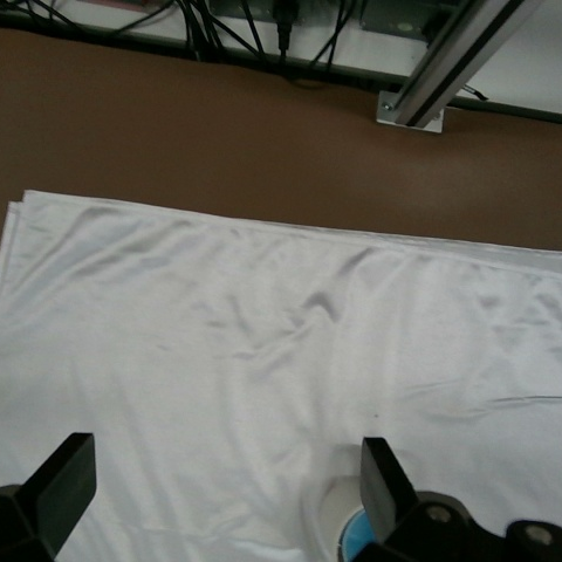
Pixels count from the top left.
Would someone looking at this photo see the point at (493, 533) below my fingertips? yes
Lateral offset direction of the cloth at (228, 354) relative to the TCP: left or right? left
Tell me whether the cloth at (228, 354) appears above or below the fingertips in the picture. above
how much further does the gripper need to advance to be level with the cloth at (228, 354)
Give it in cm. 33.5 centimeters
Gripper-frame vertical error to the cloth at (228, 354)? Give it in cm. 4.3 centimeters down
